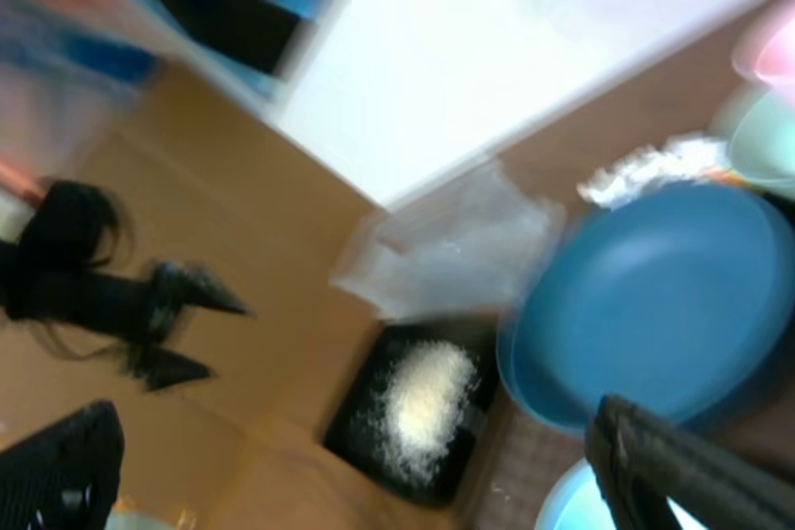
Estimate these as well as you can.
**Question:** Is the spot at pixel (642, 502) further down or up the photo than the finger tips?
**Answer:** down

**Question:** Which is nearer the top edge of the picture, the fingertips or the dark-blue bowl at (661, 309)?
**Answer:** the dark-blue bowl at (661, 309)

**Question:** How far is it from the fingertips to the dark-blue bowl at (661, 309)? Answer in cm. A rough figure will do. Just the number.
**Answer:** 33

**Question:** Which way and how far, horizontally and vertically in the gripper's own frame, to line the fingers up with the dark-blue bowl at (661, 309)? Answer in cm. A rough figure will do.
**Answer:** right by 22 and down by 10

